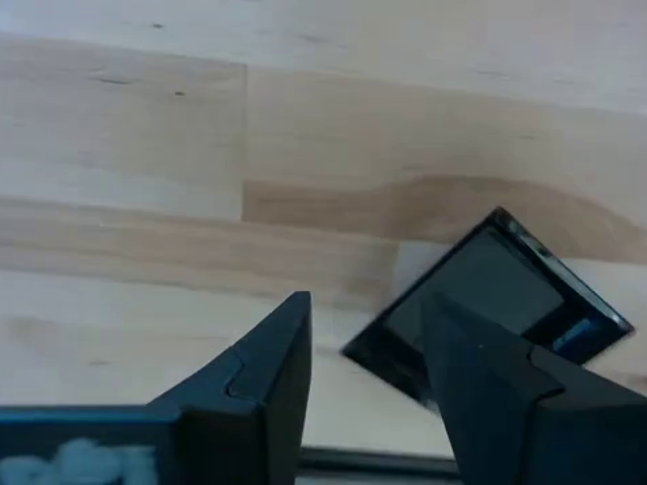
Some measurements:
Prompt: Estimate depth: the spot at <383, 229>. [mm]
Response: about 135 mm

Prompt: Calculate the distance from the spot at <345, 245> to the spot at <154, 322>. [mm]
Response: about 75 mm

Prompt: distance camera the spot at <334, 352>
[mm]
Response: about 161 mm

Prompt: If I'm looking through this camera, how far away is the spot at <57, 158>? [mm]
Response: about 129 mm

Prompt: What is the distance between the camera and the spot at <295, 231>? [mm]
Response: about 137 mm

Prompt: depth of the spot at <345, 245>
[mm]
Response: about 139 mm

